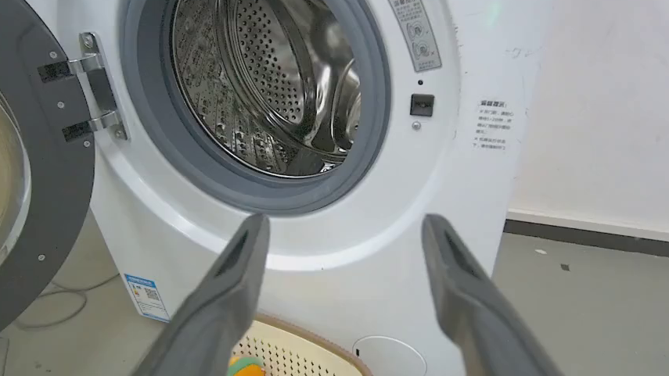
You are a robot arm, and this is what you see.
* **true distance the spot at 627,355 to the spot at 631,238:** 0.318 m
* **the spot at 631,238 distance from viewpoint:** 0.859 m
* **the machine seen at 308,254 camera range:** 0.528 m
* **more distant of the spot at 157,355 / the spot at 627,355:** The spot at 627,355
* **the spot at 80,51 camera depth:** 0.484 m
